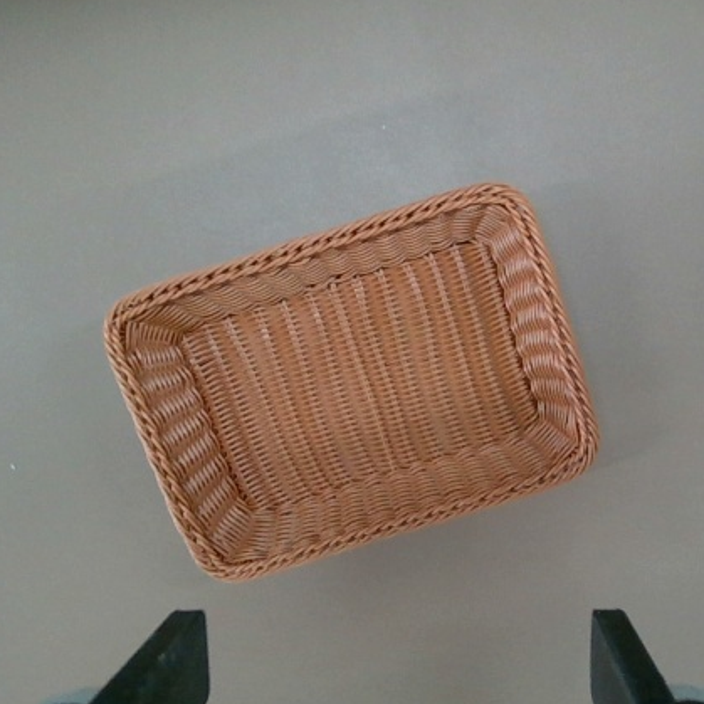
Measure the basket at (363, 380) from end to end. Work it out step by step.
Real span: about 33.5 cm
Endpoints: (146, 450), (565, 319)
Span in pixels = sqrt((565 - 146)^2 + (450 - 319)^2) = 439 px
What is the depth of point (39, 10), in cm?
50.9
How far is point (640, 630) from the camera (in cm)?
61.0
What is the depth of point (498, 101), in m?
0.535
